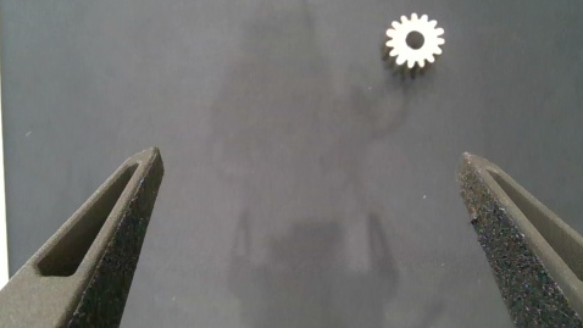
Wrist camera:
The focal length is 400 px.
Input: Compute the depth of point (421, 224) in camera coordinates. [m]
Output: 0.313 metres
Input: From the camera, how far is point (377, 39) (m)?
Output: 0.330 metres
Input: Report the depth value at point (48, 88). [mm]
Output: 338 millimetres
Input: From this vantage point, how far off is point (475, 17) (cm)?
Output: 32.8 centimetres
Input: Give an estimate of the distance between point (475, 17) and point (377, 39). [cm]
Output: 8.0 centimetres
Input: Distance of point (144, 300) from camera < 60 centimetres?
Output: yes
